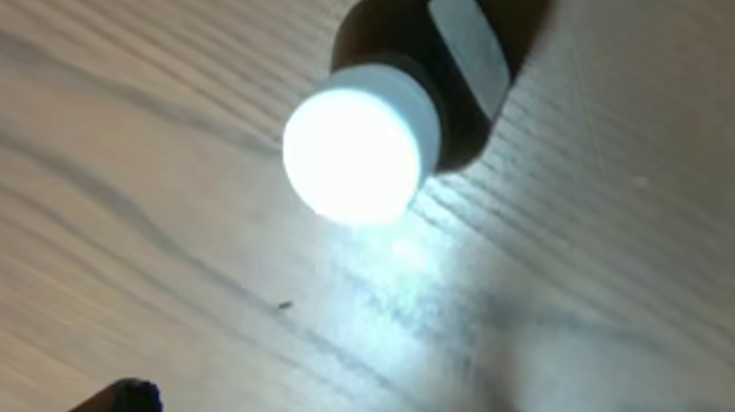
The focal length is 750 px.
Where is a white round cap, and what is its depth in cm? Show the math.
Pixel: (362, 134)
Edges: (315, 211), (408, 76)
Size in pixels = sqrt((408 - 315)**2 + (211 - 76)**2) = 164 px
Actual size ~ 3.3 cm
Depth = focal length * actual size / size in pixels = 750 * 3.3 / 164 = 15.1 cm
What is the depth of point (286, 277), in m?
0.290
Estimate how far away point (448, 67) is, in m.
0.175
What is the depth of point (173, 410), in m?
0.324
